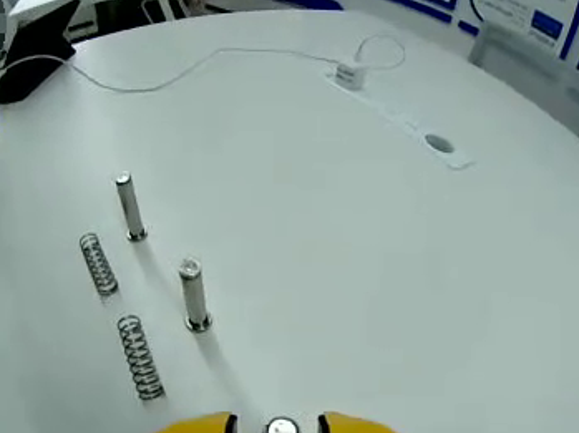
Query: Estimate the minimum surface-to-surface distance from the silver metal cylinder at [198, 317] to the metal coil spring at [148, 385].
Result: 2.7 cm.
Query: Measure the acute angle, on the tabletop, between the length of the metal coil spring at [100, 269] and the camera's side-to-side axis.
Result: 50 deg.
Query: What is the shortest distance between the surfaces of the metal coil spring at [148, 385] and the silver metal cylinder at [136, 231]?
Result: 6.6 cm.
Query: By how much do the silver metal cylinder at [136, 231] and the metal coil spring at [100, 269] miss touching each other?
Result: 2.3 cm.
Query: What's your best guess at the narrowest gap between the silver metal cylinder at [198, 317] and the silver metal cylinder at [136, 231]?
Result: 7.9 cm.
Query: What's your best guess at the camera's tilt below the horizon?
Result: 44 deg.
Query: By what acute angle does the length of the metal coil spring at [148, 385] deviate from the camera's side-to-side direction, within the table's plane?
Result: 61 deg.
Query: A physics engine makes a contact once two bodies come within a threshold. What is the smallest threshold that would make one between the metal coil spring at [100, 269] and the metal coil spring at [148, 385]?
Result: 2.2 cm.
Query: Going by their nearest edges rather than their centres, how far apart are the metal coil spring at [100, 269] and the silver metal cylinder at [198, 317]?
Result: 5.8 cm.
